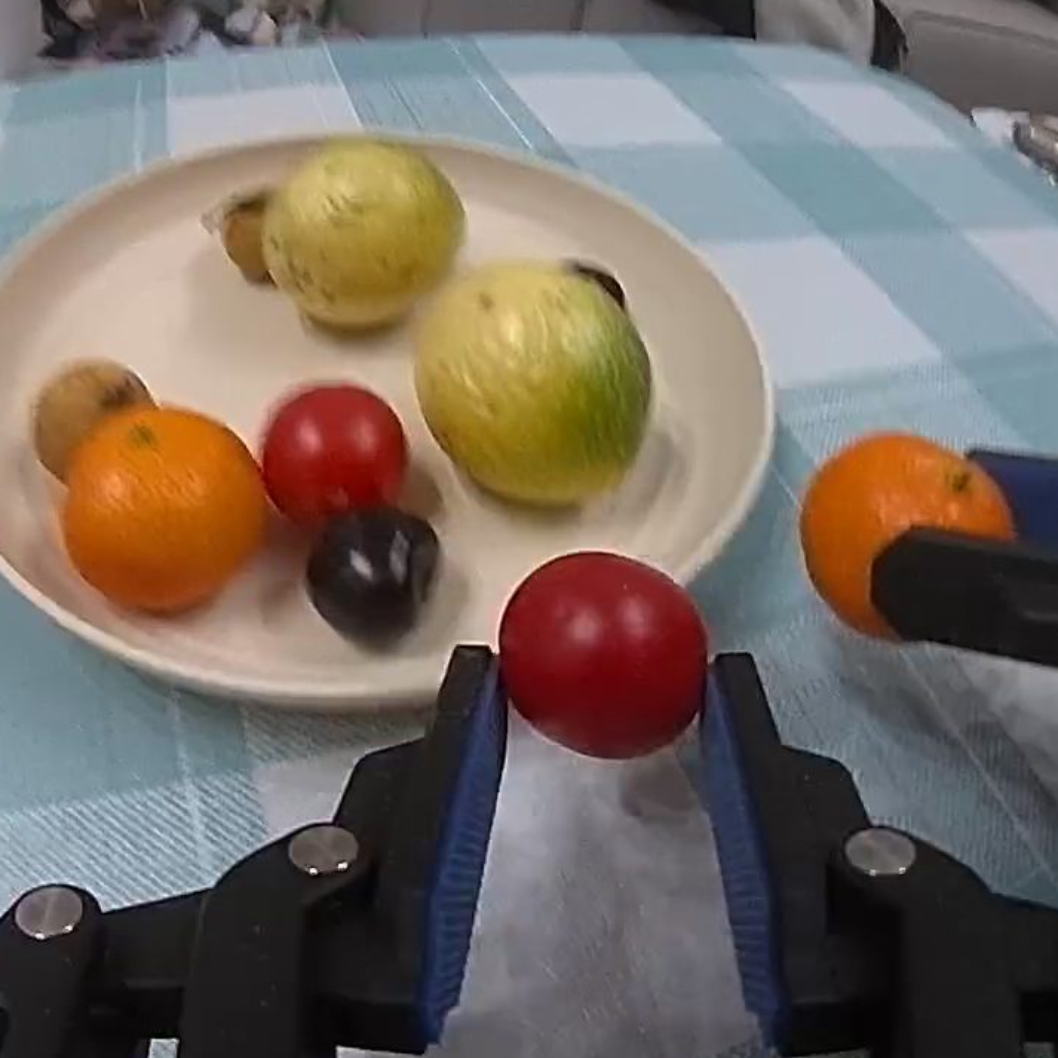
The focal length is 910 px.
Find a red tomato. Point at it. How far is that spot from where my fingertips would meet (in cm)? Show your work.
Where the fingertips would meet: at (598, 678), depth ~ 13.1 cm
Red tomato: at (606, 652), depth ~ 11.1 cm
Forward = object depth - fingertip depth = 11.1 - 13.1 = -2.0 cm
Right of the fingertips ~ 0.1 cm
Down from the fingertips ~ -0.9 cm
Total distance = sqrt(forward**2 + right**2 + down**2) = sqrt((-2.0)**2 + 0.1**2 + (-0.9)**2) = 2.2 cm
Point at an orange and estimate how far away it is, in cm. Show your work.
Location: (886, 484)
Edge pixels: (814, 582), (968, 461)
Span in the image = sqrt((968 - 814)**2 + (582 - 461)**2) = 196 px
Actual span ~ 3.5 cm
Distance = focal length * actual span / span in the image = 910 * 3.5 / 196 = 16.2 cm
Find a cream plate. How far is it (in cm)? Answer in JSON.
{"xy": [119, 276], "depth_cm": 22.7}
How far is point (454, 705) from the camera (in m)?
0.11
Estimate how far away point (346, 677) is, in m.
0.16
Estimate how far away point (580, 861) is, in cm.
14.8
